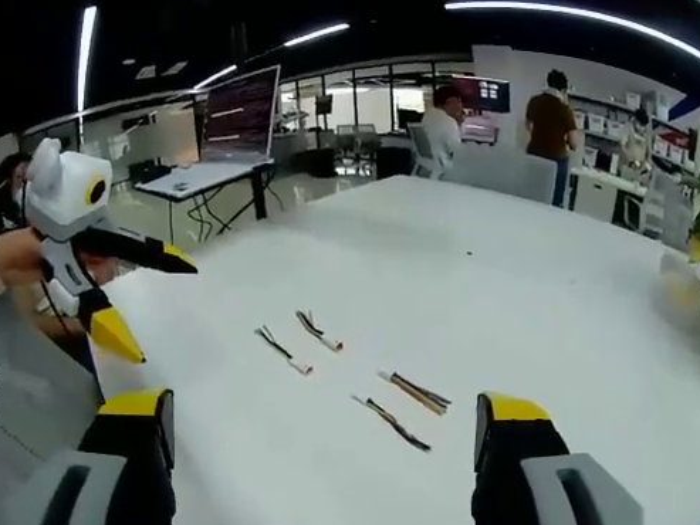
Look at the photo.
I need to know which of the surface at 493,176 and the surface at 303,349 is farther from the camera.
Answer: the surface at 493,176
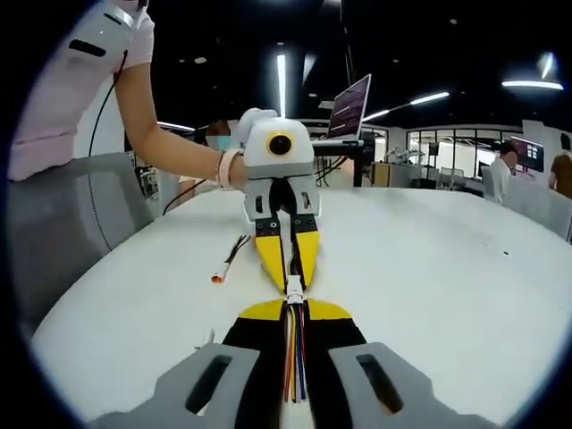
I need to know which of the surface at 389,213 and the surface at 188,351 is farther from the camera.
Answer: the surface at 389,213
